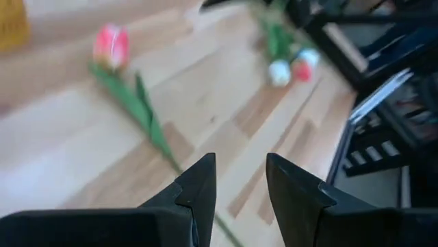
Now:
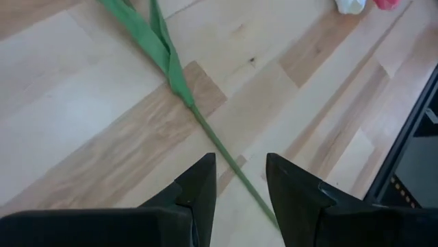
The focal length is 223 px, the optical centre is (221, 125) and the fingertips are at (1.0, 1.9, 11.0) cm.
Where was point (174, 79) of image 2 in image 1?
[156, 133]
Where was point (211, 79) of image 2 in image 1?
[183, 134]
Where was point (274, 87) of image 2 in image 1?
[230, 139]
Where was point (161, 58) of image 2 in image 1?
[144, 119]
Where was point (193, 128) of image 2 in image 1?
[169, 172]
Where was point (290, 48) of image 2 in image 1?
[240, 111]
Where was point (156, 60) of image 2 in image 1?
[141, 120]
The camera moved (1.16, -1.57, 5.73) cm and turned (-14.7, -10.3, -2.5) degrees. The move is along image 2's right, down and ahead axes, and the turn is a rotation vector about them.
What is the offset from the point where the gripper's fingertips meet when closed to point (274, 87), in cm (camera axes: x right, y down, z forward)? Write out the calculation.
Match in image 1: (230, 139)
Lens distortion: small
Without the rotation = (230, 139) rotated by (14.7, 10.3, 2.5) degrees = (272, 82)
Disparity in y = 82 − 87 = -5 px, too small to triangulate
Depth by eye ≈ 22.6 cm
Right of the camera = (x − centre x) × depth / focal length = (274 − 221) × 22.6 / 223 = 5.4 cm
Down from the camera = (y − centre y) × depth / focal length = (87 − 125) × 22.6 / 223 = -3.9 cm
From the fingertips = (right, down, depth) − fingertips = (5.4, -3.9, 22.6) − (1.0, 1.9, 11.0) = (4.4, -5.8, 11.6) cm
Is that point where the fingertips would close? no
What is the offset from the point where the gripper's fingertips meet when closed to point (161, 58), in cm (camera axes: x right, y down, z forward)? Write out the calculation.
Match in image 1: (144, 119)
Lens distortion: small
Without the rotation = (144, 119) rotated by (14.7, 10.3, 2.5) degrees = (186, 59)
Disparity in x = 186 − 161 = 25 px
Pixels from centre = 186 − 221 = -35 px
Depth = (focal length × move right − pixels from centre × move ahead) / disparity = (223 × 1.16 − (-35) × 5.73) / 25 = (258.68 − (-200.55)) / 25 = 459.23 / 25 = 18.4 cm
Right of the camera = (x − centre x) × depth / focal length = (161 − 221) × 18.4 / 223 = -5.0 cm
Down from the camera = (y − centre y) × depth / focal length = (58 − 125) × 18.4 / 223 = -5.5 cm
From the fingertips = (right, down, depth) − fingertips = (-5.0, -5.5, 18.4) − (1.0, 1.9, 11.0) = (-6.0, -7.4, 7.4) cm
Is that point where the fingertips would close? no
